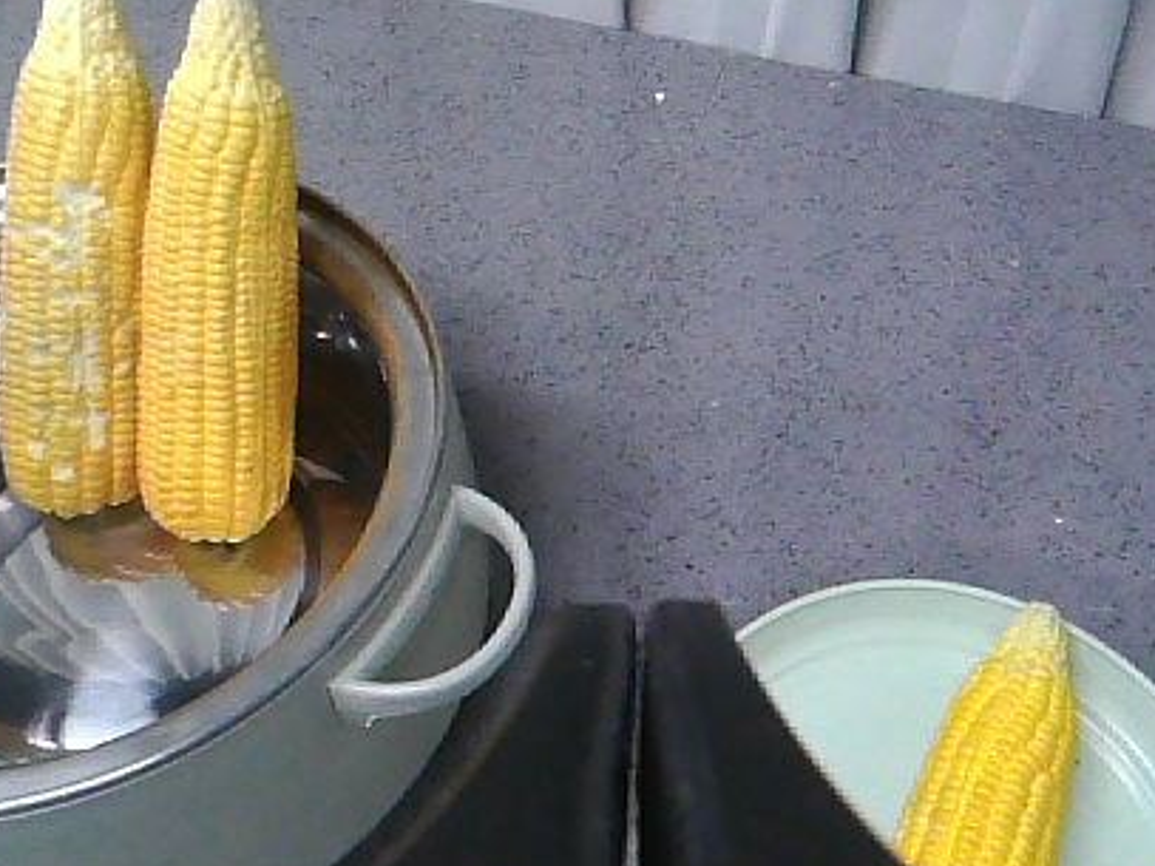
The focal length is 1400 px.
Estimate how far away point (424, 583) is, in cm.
39.2
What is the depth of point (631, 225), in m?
0.655
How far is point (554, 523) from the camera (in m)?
0.547
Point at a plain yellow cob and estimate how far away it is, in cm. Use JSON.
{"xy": [988, 804], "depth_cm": 42.1}
